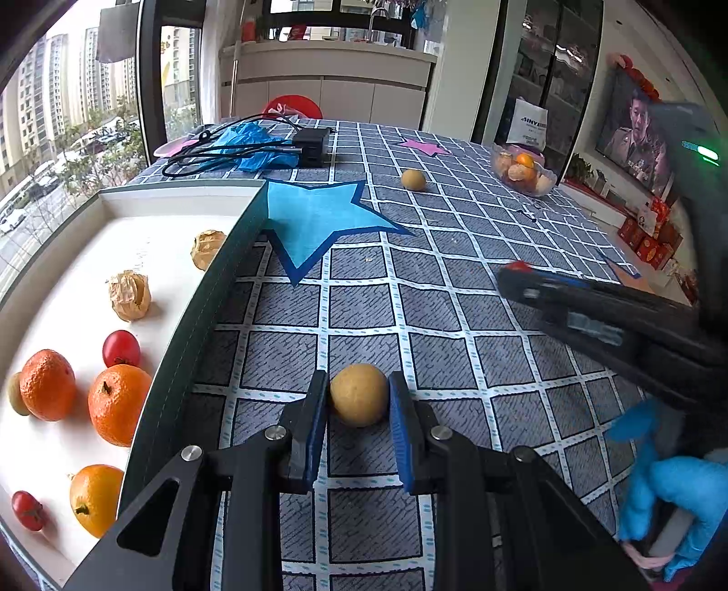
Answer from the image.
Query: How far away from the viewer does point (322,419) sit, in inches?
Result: Close to 3.8 in.
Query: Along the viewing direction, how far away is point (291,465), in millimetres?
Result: 67 mm, roughly.
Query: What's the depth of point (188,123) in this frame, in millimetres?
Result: I'd estimate 1151 mm.
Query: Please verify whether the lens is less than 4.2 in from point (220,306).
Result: No.
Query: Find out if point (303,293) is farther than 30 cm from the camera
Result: No.
